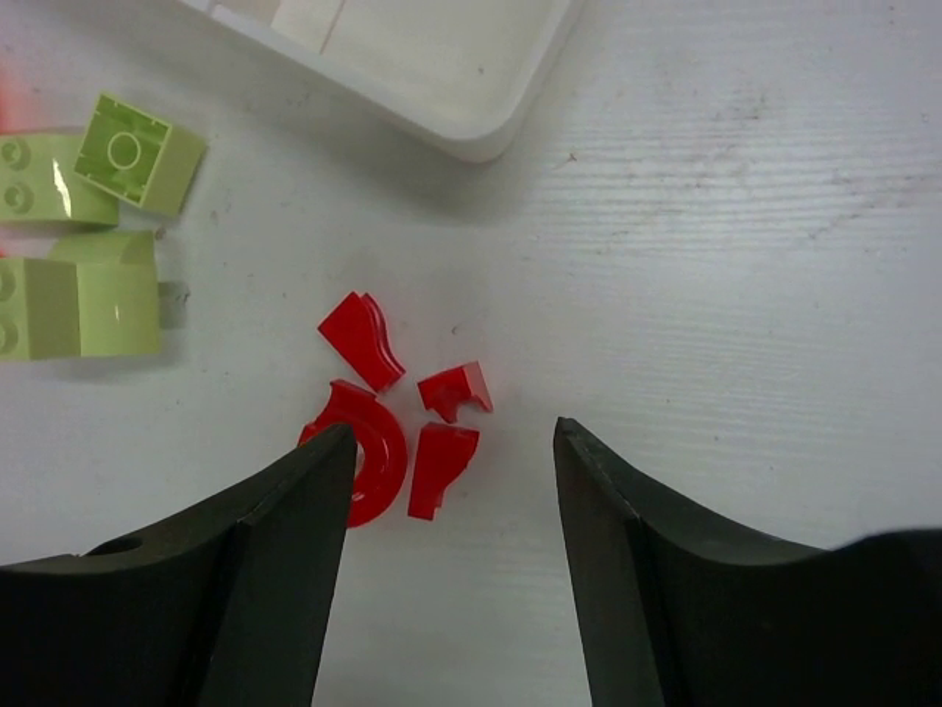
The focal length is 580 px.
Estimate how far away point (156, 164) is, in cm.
20.0
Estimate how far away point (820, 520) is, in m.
0.199
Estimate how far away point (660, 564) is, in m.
0.065
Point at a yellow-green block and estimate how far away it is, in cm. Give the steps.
Pixel: (37, 287)
Edges: (40, 259), (40, 358)
Apparent size = 358 - 259 = 99 px
Physical size ≈ 3.1 cm
Depth = focal length * physical size / apparent size = 580 * 3.1 / 99 = 18.2 cm
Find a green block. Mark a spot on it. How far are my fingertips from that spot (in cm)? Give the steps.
Where the fingertips would meet: at (453, 433), depth ≈ 14.9 cm
Green block: at (142, 158), depth ≈ 20.3 cm
Ahead = object depth - fingertip depth = 20.3 - 14.9 = 5.4 cm
Right of the fingertips ≈ -11.2 cm
Down from the fingertips ≈ -8.9 cm
Straight-line distance = sqrt(ahead^2 + right^2 + down^2) = sqrt(5.4^2 + (-11.2)^2 + (-8.9)^2) = 15.3 cm
